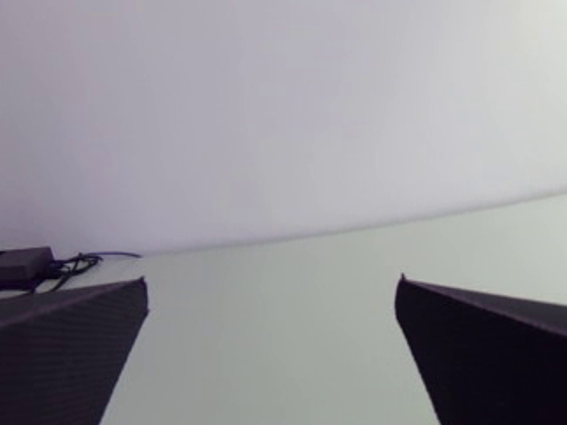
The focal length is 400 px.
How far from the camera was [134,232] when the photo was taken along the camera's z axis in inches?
31.72

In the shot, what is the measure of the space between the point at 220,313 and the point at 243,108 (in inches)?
15.24

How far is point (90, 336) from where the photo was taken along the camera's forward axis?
75 mm

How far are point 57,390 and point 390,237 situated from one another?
0.74 metres

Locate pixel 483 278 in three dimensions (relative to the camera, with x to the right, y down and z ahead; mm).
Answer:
(298, 101, 538)

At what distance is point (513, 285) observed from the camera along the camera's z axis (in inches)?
19.74

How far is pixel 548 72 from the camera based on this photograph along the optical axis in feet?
2.43

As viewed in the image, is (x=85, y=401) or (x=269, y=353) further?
(x=269, y=353)

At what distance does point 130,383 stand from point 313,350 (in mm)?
219

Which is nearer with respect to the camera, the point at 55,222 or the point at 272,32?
the point at 272,32

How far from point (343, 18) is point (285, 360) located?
60.7 centimetres

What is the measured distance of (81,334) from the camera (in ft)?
0.24

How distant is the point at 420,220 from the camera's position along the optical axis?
2.691 ft

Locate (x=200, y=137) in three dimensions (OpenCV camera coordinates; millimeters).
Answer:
(-159, -143, 751)

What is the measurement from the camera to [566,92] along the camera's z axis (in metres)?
0.76

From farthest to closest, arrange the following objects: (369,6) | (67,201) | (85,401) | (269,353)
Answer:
(67,201) → (369,6) → (269,353) → (85,401)

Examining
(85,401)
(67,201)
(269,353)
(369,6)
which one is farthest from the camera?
(67,201)

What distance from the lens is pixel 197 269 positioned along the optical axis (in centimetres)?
72.8

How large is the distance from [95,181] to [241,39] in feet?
1.36

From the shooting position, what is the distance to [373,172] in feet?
2.59

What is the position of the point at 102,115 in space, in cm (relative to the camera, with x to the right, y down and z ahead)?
(-36.2, -19.2, 72.4)

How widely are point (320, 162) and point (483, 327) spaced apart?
0.72 meters

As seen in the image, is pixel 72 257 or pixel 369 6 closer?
pixel 369 6
